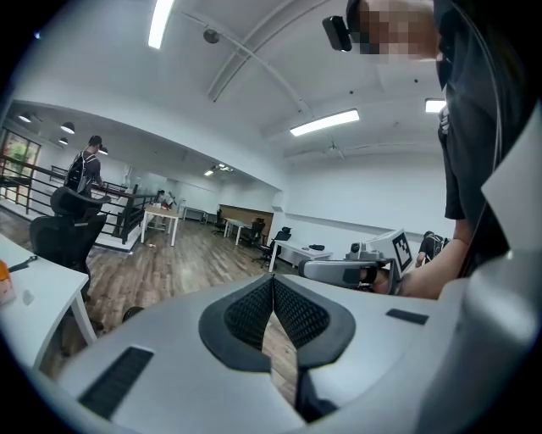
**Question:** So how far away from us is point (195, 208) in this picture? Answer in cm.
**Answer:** 574.0 cm.

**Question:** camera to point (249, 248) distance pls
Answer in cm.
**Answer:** 432.8 cm.

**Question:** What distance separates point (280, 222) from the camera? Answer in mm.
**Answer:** 3938 mm.

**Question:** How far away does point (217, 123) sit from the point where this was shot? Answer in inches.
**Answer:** 88.7 in.

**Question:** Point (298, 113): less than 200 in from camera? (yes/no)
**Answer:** Yes.

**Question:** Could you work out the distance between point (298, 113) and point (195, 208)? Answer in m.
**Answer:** 5.828 m.

